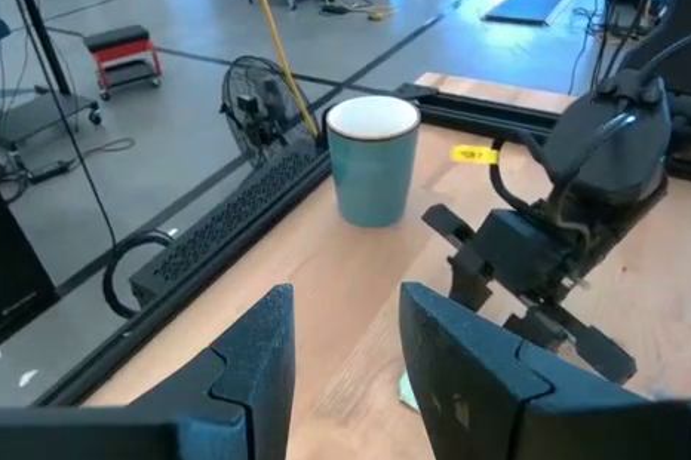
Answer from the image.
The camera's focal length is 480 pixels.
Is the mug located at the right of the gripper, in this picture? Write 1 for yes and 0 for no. 1
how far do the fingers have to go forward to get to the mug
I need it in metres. 0.356
